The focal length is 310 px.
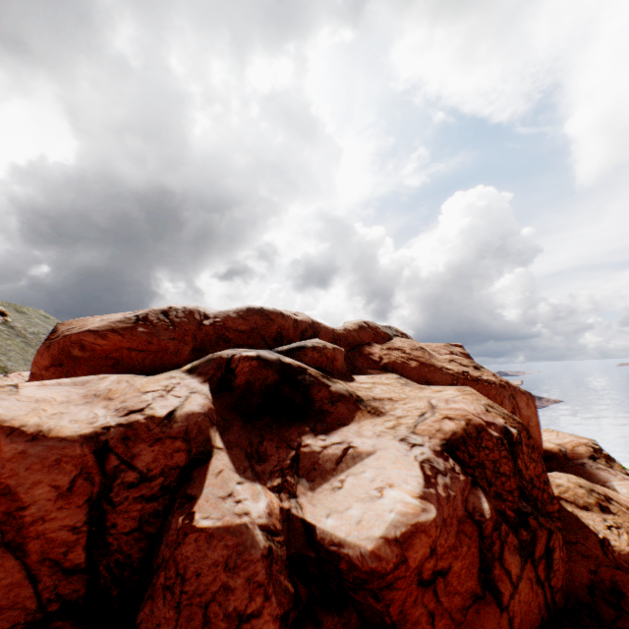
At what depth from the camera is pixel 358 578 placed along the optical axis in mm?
10477

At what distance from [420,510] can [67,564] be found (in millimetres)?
13078

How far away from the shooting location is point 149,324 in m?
23.4

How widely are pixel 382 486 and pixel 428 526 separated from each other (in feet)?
7.63

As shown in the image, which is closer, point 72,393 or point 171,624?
point 171,624

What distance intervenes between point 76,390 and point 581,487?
31.9 meters

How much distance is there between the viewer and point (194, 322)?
25.2 m

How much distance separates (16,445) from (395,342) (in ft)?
97.5

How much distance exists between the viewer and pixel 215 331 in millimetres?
24703

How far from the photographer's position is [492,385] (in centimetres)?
3027

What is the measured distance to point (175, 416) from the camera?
49.1 feet

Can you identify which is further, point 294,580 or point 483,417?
point 483,417

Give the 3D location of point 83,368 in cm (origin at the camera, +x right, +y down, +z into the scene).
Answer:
(-1597, 370, 2170)

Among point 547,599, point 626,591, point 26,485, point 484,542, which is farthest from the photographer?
point 626,591

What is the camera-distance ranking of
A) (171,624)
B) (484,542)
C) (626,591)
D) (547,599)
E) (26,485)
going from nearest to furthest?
(171,624)
(26,485)
(484,542)
(547,599)
(626,591)

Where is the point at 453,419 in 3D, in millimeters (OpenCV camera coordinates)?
(7593, 5715, 17172)

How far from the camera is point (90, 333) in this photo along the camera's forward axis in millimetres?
21391

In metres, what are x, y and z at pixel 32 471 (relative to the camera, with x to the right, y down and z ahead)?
(-10.30, 5.73, 11.50)

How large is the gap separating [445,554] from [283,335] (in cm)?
1805

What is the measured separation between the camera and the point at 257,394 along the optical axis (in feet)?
62.7

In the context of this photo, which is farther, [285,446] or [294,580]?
[285,446]

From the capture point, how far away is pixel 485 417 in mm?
18047

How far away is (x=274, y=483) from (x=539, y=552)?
11.9m
